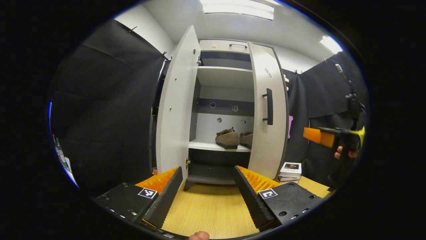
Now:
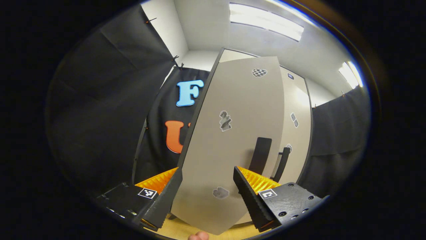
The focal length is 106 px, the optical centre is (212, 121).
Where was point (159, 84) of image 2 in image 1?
[156, 78]
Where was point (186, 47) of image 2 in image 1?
[171, 42]
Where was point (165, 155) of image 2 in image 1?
hidden
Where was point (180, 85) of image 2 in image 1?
hidden
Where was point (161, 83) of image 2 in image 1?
[157, 77]
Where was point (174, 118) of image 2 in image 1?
hidden
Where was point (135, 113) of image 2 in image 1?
[142, 105]
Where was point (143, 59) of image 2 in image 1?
[137, 61]
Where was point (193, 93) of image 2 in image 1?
hidden
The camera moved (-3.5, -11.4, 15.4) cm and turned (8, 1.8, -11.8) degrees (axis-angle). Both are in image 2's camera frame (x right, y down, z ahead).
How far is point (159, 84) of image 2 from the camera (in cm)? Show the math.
Same point in image 1: (156, 78)
Lens distortion: too large to triangulate
Depth by eye ≈ 88.9 cm
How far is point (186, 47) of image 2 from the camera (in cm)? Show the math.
Same point in image 1: (171, 42)
Lens distortion: too large to triangulate
Depth by eye ≈ 171.0 cm
